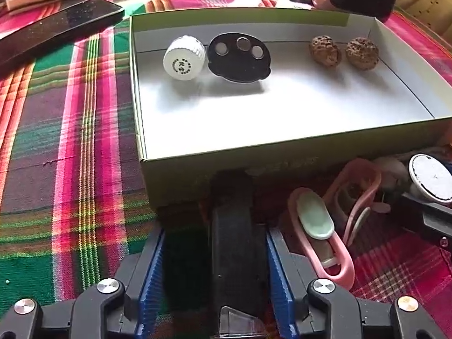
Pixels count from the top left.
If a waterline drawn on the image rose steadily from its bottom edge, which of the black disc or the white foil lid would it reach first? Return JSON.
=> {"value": "the white foil lid"}
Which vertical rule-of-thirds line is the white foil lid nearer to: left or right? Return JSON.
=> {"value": "right"}
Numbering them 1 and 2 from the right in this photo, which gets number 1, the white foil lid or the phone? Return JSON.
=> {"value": "the white foil lid"}
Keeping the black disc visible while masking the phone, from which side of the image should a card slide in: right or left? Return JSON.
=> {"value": "left"}
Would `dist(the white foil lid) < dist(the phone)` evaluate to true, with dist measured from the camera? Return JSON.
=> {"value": "yes"}
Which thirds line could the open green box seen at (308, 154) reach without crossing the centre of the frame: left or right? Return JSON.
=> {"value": "right"}
